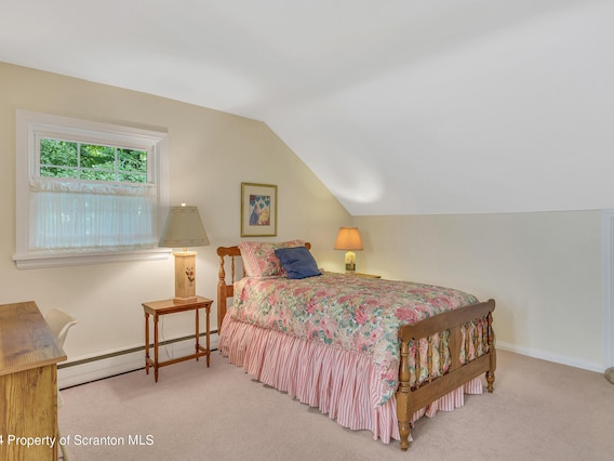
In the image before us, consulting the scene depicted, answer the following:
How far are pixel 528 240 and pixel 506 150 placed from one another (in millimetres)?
1049

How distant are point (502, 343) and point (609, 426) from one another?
149cm

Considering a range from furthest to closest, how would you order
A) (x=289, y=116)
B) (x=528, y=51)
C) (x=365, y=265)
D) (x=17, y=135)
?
(x=365, y=265), (x=289, y=116), (x=17, y=135), (x=528, y=51)

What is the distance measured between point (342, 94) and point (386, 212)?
6.37ft

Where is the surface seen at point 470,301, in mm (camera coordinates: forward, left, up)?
(2796, -1236, -533)

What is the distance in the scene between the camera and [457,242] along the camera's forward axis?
4196mm

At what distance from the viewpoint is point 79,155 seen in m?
3.12

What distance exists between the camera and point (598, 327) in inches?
128

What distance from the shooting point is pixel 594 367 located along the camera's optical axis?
326 centimetres

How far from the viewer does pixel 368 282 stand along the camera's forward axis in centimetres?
328

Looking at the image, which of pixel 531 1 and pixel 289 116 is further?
pixel 289 116

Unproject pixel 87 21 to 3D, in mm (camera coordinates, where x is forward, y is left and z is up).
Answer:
(2164, 1272, 1210)

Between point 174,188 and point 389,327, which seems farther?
point 174,188

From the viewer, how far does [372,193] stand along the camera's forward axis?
463 centimetres

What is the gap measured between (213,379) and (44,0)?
9.04 feet

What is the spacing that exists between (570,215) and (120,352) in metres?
4.22

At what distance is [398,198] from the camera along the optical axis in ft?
14.7

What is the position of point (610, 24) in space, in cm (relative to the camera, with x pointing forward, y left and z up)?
(201, -165, 112)

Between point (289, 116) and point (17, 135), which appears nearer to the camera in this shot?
point (17, 135)

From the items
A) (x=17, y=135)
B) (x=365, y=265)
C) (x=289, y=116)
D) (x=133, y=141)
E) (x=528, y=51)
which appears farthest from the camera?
(x=365, y=265)

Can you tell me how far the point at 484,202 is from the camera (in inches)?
152

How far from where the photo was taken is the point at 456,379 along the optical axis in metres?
2.52

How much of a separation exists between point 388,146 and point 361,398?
2.46m
